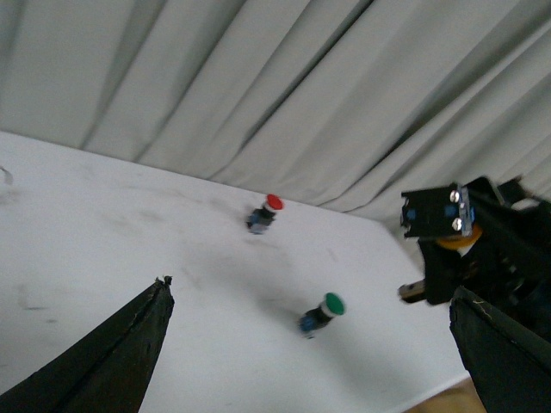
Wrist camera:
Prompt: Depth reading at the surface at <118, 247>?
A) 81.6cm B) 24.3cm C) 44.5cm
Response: C) 44.5cm

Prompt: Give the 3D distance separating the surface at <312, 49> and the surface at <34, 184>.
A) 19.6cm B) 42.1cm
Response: B) 42.1cm

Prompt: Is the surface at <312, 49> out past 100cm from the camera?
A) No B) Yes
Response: A) No

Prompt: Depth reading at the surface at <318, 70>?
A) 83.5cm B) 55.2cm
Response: B) 55.2cm

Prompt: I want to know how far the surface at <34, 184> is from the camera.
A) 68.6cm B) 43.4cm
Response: B) 43.4cm

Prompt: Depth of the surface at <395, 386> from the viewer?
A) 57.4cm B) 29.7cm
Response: A) 57.4cm

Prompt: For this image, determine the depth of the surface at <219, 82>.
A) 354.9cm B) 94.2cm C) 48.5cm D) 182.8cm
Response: C) 48.5cm

